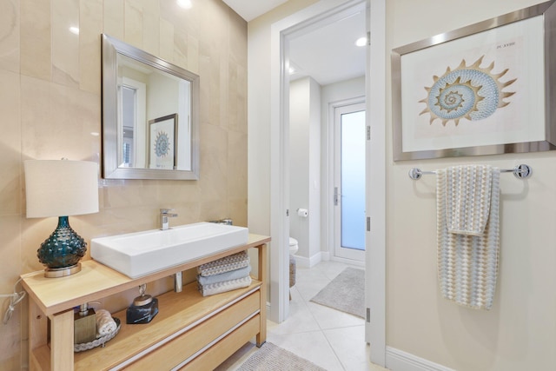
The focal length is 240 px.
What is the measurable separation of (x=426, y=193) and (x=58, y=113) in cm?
195

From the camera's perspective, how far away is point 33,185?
957 millimetres

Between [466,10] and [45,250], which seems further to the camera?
[466,10]

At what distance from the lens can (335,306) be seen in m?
2.31

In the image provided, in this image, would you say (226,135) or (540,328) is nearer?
(540,328)

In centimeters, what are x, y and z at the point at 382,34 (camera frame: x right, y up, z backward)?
(66, 95, -153)

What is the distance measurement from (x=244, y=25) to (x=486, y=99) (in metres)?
1.95

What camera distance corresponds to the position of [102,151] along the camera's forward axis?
1302mm

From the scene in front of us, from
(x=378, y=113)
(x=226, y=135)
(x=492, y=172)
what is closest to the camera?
(x=492, y=172)

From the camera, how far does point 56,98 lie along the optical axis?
1.15 metres

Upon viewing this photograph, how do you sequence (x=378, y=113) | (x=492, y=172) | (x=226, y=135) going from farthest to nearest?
(x=226, y=135), (x=378, y=113), (x=492, y=172)

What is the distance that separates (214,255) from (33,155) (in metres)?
0.93

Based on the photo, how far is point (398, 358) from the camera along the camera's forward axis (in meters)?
1.49

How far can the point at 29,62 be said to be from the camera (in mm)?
1071

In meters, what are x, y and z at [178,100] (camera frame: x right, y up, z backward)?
(-0.69, 0.59, -1.69)

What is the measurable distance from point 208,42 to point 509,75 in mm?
1886

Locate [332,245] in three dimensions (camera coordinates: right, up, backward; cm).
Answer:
(81, -90, -367)

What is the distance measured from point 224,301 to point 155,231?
1.96 ft

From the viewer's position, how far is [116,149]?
135 centimetres

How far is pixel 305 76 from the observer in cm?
334

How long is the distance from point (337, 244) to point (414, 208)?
231 cm

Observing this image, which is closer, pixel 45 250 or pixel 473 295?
pixel 45 250

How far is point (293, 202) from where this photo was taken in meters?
3.51
